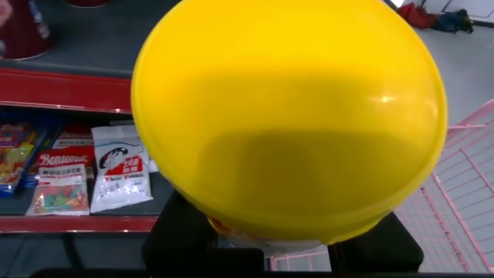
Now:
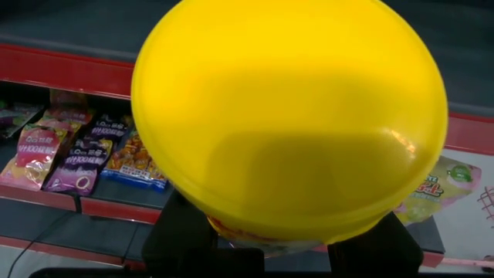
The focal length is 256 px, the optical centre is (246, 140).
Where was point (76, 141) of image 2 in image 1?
out of view
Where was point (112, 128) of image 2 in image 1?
out of view
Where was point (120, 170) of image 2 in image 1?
out of view
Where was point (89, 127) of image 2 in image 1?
out of view
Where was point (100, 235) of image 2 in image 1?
out of view
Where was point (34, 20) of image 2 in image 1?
out of view
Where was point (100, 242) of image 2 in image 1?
out of view
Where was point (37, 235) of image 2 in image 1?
out of view
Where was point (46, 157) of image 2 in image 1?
out of view
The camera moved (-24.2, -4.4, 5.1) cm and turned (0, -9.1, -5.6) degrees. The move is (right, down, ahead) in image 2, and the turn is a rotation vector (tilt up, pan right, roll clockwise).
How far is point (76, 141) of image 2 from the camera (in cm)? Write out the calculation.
Match in image 1: out of view, so can't triangulate
Depth ≈ 68.6 cm
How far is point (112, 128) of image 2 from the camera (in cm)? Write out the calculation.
Match in image 1: out of view, so can't triangulate
Depth ≈ 71.1 cm
